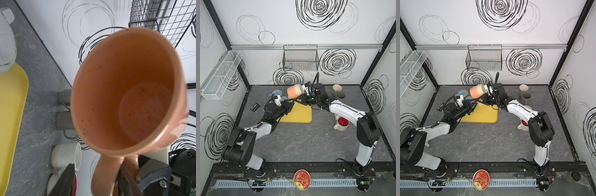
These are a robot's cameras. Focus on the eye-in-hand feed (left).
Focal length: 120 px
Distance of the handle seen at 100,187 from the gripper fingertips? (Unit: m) 0.013
